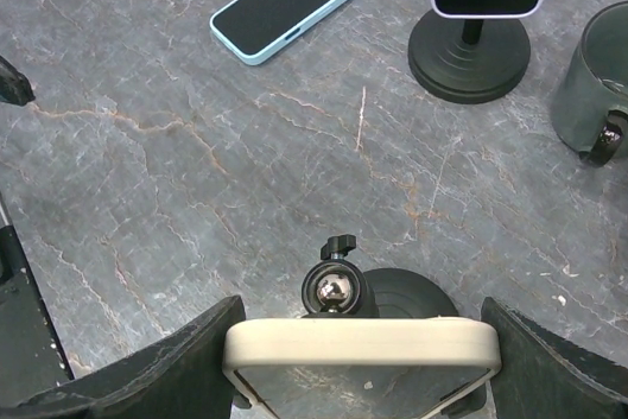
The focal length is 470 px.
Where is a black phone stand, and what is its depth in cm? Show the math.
Location: (471, 62)
Opposite edges: (409, 53), (527, 65)
Apparent size = sqrt((527 - 409)^2 + (65 - 53)^2) = 119 px
Actual size: about 10.7 cm
Depth = focal length * actual size / apparent size = 470 * 10.7 / 119 = 42.3 cm
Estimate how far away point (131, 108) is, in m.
0.440
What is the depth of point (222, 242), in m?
0.388
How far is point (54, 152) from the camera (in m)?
0.428
